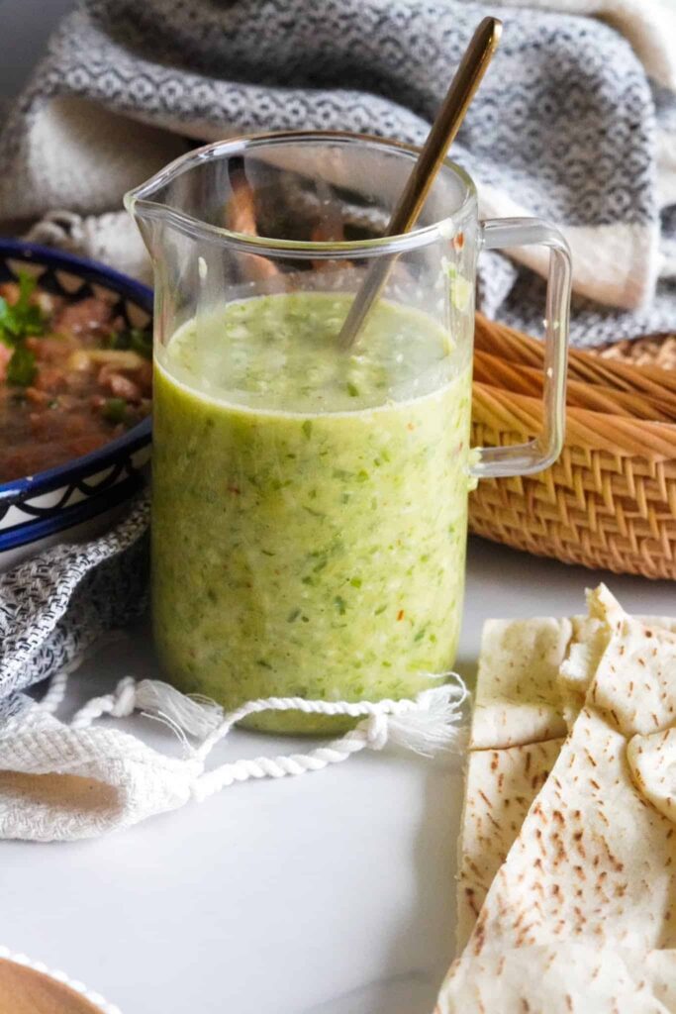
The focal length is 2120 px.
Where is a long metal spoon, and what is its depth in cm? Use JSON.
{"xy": [426, 166], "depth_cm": 52.1}
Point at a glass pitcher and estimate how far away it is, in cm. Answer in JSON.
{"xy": [321, 417], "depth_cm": 51.8}
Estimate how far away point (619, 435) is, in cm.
58.5
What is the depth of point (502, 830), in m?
0.51
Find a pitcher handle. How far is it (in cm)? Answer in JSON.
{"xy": [552, 348], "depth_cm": 56.2}
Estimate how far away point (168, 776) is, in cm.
52.3
